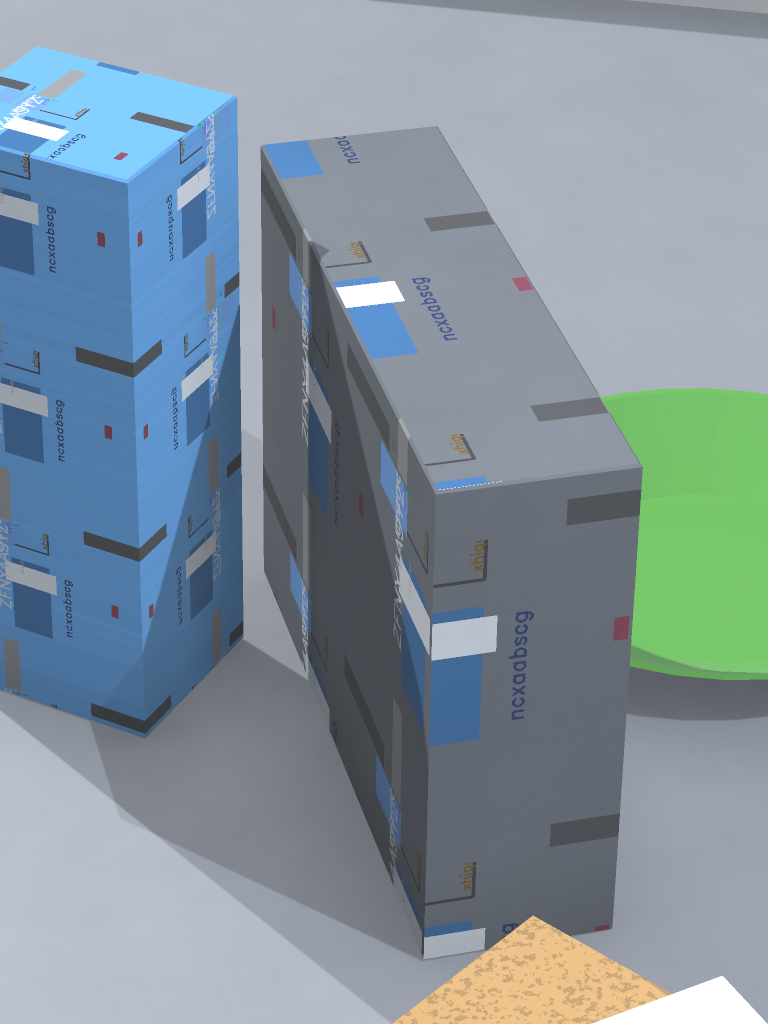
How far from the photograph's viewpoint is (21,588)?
1.079 m

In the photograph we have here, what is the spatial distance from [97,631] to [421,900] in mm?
152

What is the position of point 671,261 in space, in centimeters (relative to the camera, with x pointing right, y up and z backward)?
(11.6, 10.1, -135.6)

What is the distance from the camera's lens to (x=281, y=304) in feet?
3.533

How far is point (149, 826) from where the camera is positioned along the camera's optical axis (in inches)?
41.33

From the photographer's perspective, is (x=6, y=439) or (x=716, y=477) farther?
(x=716, y=477)

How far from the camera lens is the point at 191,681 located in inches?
43.54

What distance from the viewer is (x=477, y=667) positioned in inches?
37.13

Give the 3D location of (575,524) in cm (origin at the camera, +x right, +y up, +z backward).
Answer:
(5.3, -0.3, -92.5)

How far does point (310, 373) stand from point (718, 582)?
0.624 feet

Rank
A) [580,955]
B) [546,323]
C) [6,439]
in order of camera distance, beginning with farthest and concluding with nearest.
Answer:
[6,439], [546,323], [580,955]

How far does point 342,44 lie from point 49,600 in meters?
0.512

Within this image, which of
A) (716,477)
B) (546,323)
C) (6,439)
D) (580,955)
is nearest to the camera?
(580,955)

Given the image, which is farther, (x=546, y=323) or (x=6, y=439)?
(x=6, y=439)

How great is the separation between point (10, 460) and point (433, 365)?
16.2cm

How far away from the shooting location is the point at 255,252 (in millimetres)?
1358

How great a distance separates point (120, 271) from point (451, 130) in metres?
0.479

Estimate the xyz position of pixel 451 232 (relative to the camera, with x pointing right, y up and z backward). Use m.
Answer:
(0.021, 0.085, -1.028)

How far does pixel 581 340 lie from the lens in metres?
1.303

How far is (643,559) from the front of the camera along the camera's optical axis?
3.839 ft

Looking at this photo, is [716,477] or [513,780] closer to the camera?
[513,780]

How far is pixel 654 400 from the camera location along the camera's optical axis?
4.007ft

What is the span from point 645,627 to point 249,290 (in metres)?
0.273
